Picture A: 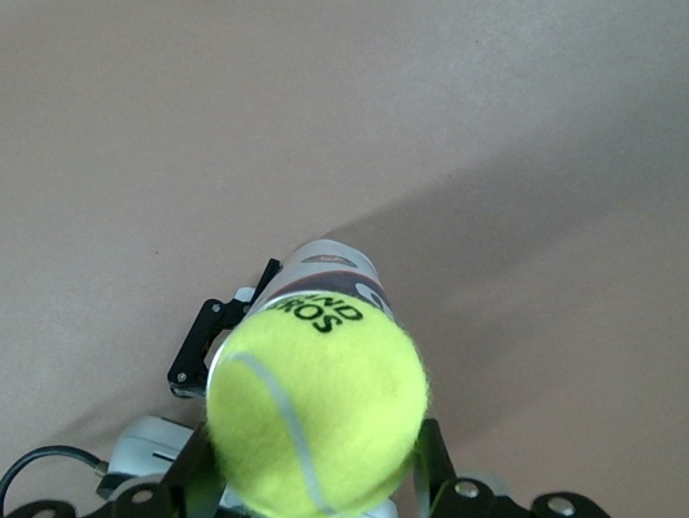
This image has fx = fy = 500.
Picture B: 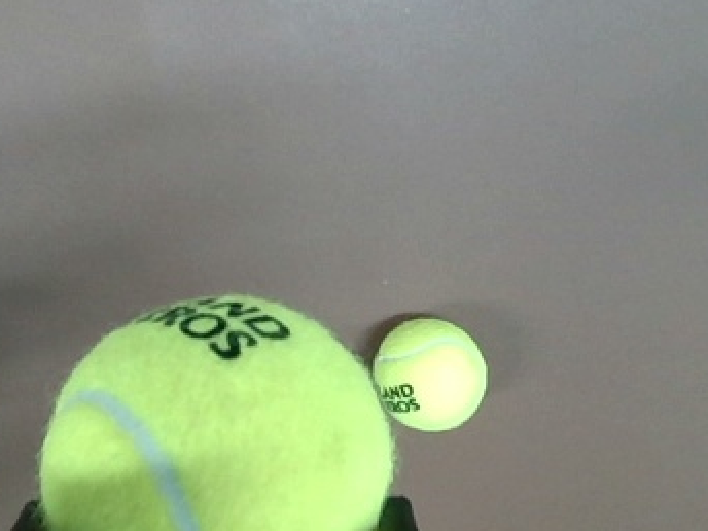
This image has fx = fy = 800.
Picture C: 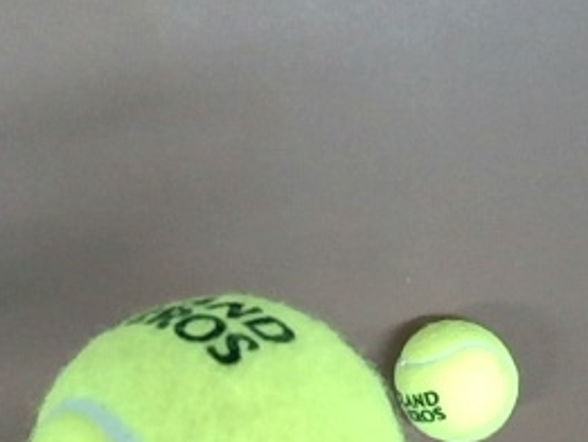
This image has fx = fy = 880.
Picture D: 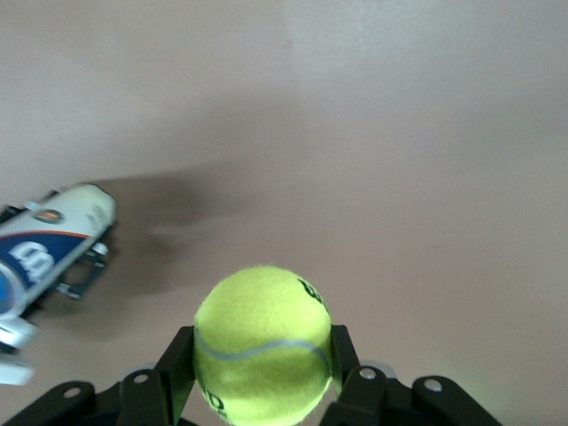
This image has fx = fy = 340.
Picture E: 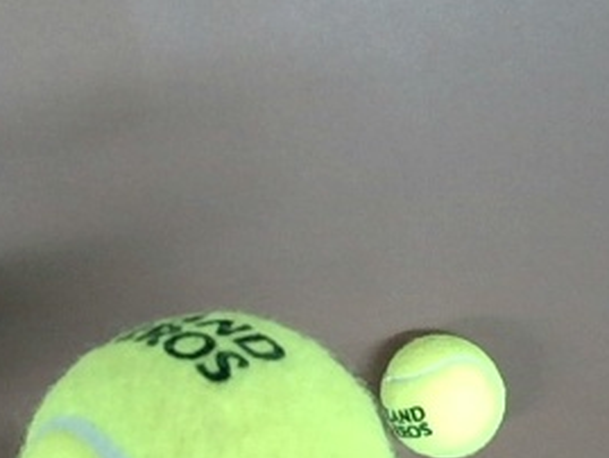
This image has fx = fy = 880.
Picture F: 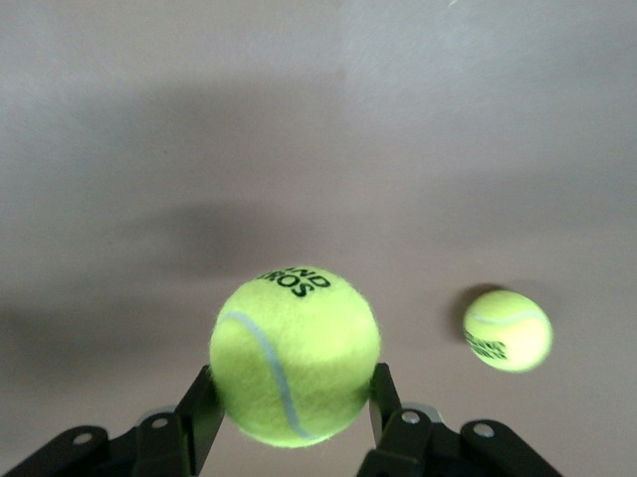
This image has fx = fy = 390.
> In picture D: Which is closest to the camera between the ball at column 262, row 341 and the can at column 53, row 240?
The ball.
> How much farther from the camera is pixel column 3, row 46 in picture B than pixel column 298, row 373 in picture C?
298 mm.
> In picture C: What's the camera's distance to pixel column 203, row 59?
472 mm.
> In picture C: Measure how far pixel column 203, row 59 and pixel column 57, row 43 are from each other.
79 mm.
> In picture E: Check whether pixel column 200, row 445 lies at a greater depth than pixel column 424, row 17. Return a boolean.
False
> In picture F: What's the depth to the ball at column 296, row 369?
127 mm.
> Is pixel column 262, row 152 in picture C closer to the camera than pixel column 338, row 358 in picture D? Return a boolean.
False
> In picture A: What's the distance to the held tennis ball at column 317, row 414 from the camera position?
130 mm.
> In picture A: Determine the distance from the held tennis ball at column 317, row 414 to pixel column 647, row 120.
357 mm.
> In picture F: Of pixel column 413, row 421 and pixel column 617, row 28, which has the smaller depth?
Pixel column 413, row 421.
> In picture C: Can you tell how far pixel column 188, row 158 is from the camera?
484 mm.
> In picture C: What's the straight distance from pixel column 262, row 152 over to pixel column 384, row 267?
96 mm.
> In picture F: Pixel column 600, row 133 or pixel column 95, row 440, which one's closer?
Pixel column 95, row 440.
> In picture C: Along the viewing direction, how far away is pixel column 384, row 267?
504 mm.
